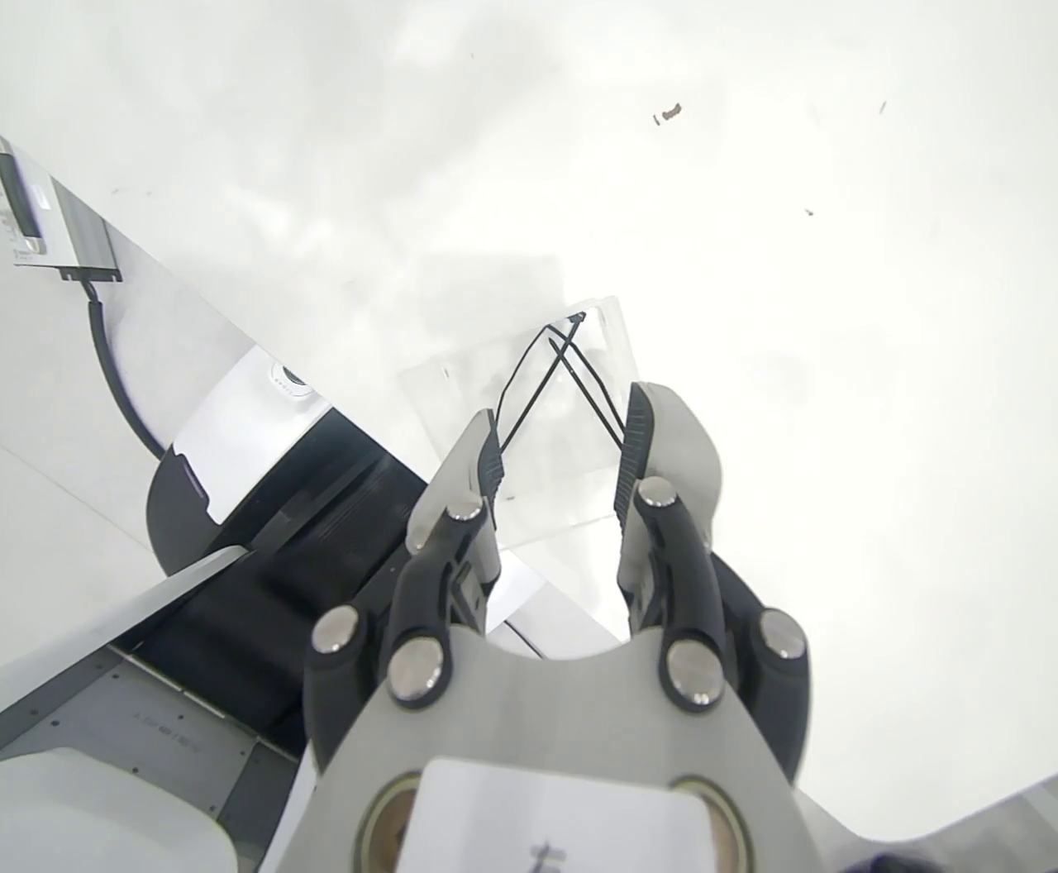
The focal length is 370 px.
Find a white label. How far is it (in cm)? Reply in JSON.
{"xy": [475, 817], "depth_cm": 4.3}
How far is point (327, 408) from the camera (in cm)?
50.7
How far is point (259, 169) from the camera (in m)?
0.162
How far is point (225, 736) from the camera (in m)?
0.419
